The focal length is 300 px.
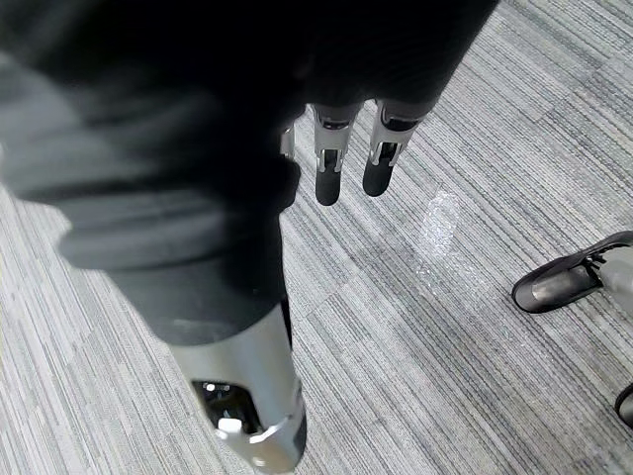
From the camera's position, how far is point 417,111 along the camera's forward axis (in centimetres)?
8.4

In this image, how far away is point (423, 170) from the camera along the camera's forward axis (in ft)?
1.94

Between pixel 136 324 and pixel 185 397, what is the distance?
264 mm

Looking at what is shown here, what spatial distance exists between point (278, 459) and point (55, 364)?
1.24 metres

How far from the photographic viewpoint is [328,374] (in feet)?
1.92

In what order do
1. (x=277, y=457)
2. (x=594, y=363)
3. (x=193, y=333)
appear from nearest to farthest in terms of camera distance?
(x=193, y=333) → (x=277, y=457) → (x=594, y=363)

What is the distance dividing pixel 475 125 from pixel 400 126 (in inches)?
22.60

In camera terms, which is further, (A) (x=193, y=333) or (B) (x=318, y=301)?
(B) (x=318, y=301)

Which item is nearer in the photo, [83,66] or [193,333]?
[83,66]

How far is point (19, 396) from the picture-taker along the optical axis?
1.01 meters

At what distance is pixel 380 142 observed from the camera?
13.0 centimetres

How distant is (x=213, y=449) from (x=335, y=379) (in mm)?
371

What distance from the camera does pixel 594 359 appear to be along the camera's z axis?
0.46 m

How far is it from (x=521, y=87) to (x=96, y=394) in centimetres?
129.8

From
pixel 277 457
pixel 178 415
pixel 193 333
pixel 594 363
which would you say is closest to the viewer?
pixel 193 333

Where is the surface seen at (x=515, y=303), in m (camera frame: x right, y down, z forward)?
(0.352, 0.092, 0.504)

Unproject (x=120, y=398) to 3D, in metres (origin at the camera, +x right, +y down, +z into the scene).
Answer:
(-0.529, 0.422, 0.845)

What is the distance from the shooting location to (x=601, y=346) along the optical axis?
45.7cm

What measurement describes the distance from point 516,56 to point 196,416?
1039 millimetres

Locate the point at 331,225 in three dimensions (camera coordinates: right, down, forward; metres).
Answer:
(0.052, -0.051, 0.640)

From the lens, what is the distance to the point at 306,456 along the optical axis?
1.925 feet

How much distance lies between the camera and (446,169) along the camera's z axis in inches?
22.69
